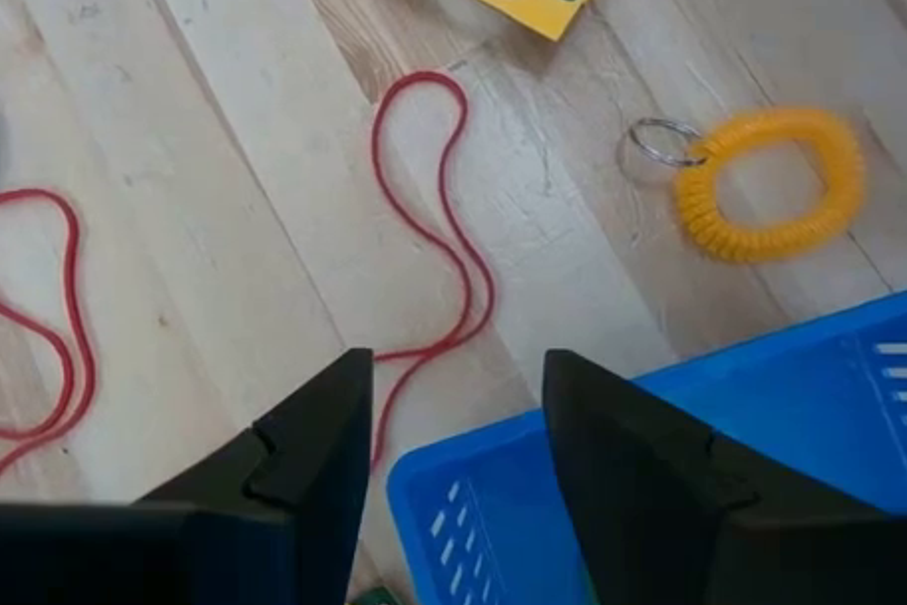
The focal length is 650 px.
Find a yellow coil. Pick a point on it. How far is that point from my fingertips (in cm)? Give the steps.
Where the fingertips would meet: pixel (462, 374), depth ≈ 10.9 cm
Yellow coil: pixel (740, 243), depth ≈ 19.4 cm
Ahead = object depth − fingertip depth = 19.4 − 10.9 = 8.5 cm
Right of the fingertips ≈ 9.2 cm
Down from the fingertips ≈ -2.5 cm
Straight-line distance = √(ahead² + right² + down²) = √(8.5² + 9.2² + (-2.5)²) = 12.8 cm
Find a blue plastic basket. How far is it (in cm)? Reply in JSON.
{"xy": [878, 397], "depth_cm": 19.0}
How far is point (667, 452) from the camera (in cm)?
6.8
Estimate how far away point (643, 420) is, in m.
0.077
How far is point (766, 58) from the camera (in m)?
0.203
